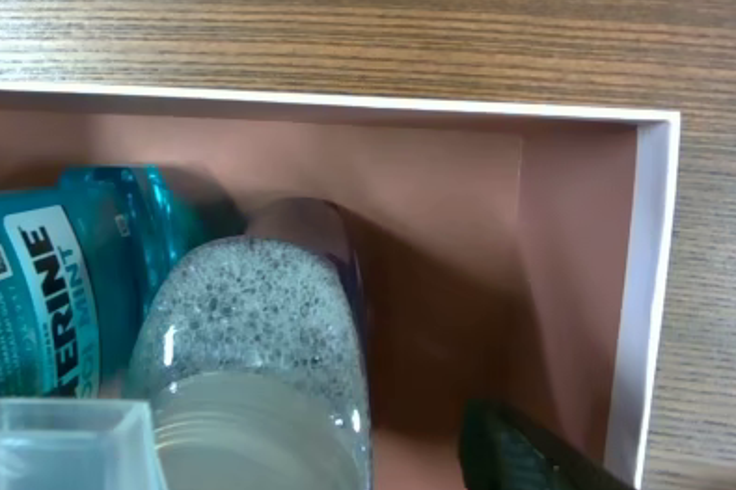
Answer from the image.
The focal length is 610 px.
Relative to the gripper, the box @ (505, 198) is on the right.
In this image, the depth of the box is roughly 7.9 in.
